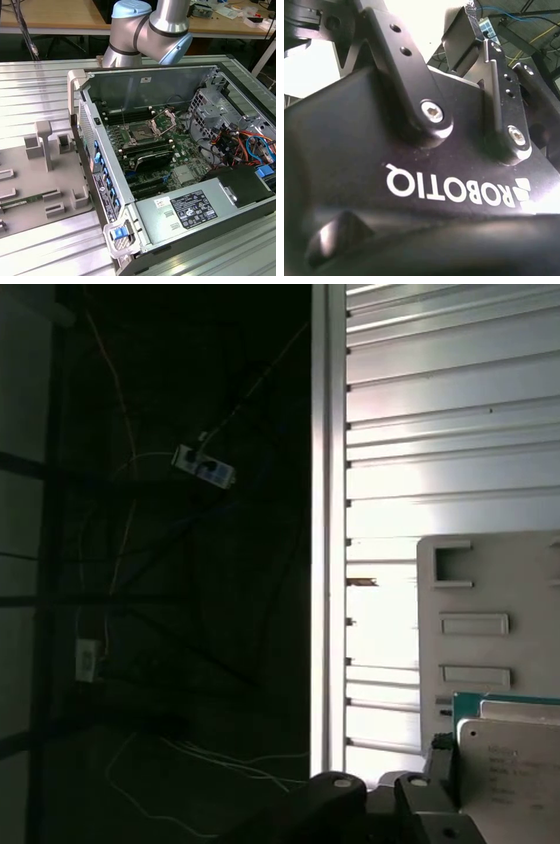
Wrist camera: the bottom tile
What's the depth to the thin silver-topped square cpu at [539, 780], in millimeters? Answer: Approx. 137mm.
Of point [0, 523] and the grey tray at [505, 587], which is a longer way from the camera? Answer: Point [0, 523].
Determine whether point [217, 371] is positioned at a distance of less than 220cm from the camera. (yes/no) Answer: Yes.
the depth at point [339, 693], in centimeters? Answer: Approx. 36.2cm.
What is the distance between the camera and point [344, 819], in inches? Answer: Approx. 4.2in.
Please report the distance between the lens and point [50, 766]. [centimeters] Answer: Approx. 150.8cm.
